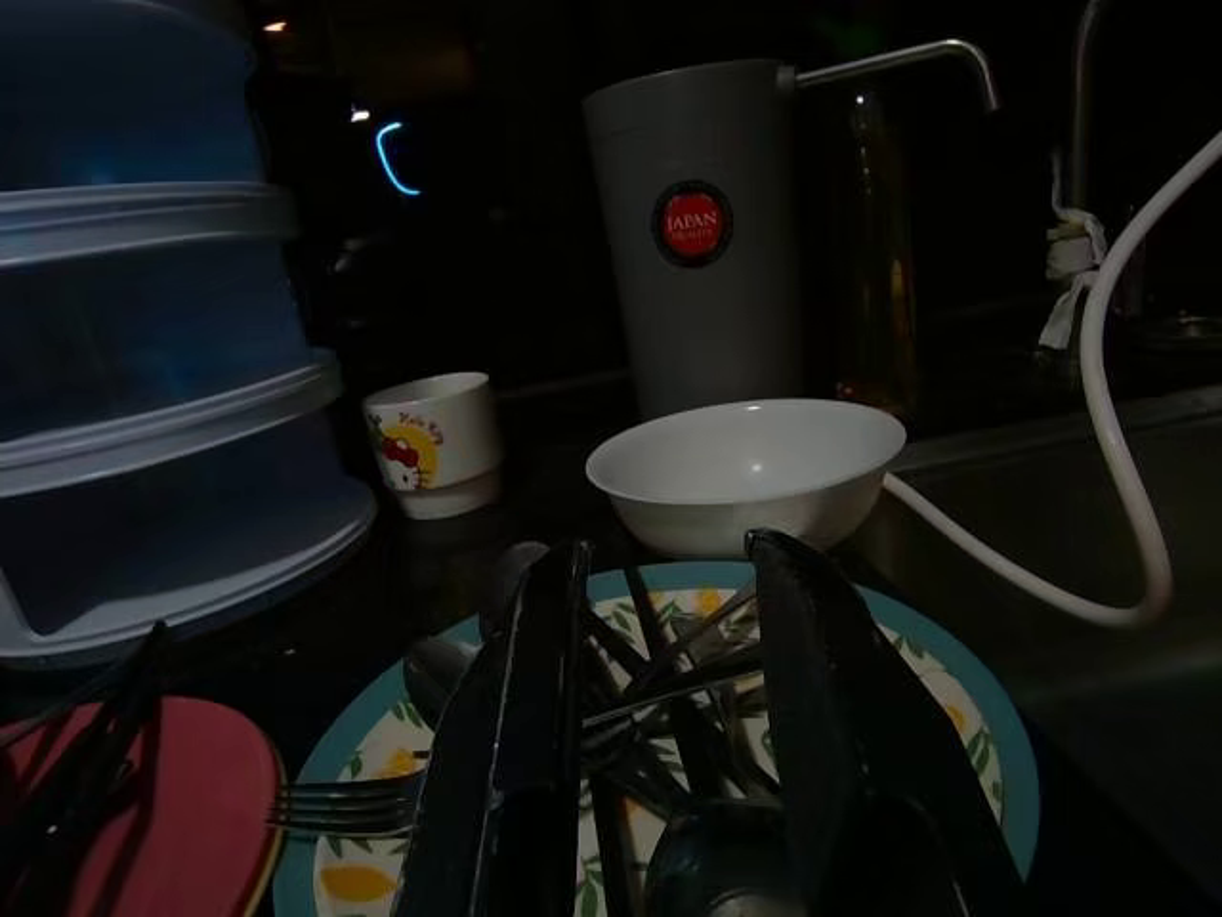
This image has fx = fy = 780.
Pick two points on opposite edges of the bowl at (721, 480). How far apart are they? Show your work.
Physical size ≈ 12.4 cm
Edge pixels: (608, 493), (887, 463)
Apparent size = √((887 - 608)² + (493 - 463)²) = 281 px
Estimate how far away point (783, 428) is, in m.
0.44
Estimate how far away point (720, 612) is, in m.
0.28
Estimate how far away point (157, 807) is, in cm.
24.6
